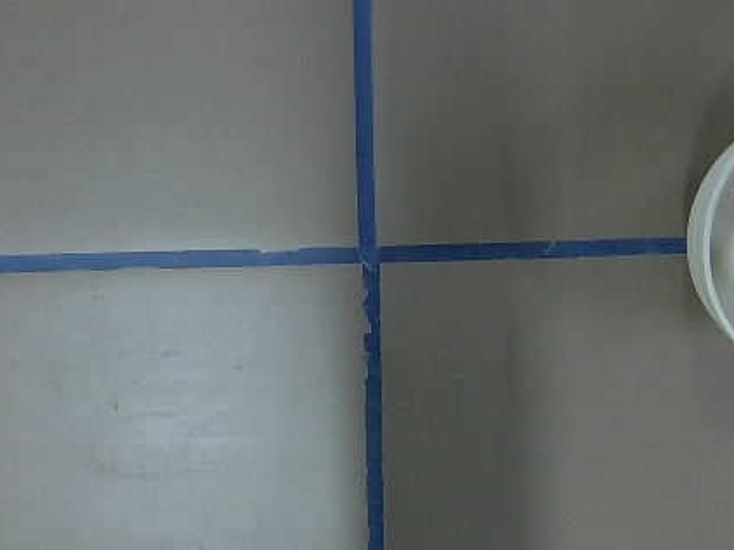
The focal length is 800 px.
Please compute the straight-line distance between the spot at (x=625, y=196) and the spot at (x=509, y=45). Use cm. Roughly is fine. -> About 11 cm apart.
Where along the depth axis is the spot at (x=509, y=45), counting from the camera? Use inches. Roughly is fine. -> Depth: 18 in.
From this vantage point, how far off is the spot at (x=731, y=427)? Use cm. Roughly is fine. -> Maybe 49 cm.
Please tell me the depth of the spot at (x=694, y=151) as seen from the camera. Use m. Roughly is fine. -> The depth is 0.47 m.
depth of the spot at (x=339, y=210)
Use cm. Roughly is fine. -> The spot at (x=339, y=210) sits about 46 cm away.
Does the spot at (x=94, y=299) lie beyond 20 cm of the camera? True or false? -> True
